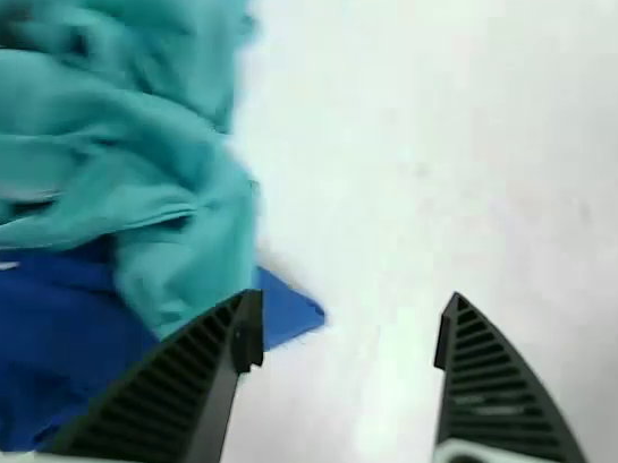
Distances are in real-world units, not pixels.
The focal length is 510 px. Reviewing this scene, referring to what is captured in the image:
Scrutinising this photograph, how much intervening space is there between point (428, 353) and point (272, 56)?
16.2 cm

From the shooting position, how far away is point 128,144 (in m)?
0.19

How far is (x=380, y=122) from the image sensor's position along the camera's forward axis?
240mm

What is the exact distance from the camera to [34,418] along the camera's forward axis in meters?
0.24

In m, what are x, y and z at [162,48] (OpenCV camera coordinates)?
(-0.058, -0.072, 0.201)

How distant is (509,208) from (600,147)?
0.05m

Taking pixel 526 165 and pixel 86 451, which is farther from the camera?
pixel 526 165

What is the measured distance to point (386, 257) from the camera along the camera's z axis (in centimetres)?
24.9

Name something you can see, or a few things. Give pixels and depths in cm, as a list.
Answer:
- rumpled teal shirt (96, 134): 18.7 cm
- blue shirt (27, 353): 22.2 cm

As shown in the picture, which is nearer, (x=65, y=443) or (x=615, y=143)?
(x=65, y=443)

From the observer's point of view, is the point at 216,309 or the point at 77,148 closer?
the point at 216,309

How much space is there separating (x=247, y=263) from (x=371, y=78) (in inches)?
4.07

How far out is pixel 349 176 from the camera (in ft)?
0.80

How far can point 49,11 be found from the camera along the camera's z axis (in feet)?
0.62

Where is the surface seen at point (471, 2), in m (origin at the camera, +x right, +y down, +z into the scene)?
(0.072, -0.101, 0.231)

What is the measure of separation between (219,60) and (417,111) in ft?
0.30

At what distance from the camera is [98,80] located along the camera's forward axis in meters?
0.18

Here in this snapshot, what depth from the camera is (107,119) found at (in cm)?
18.6
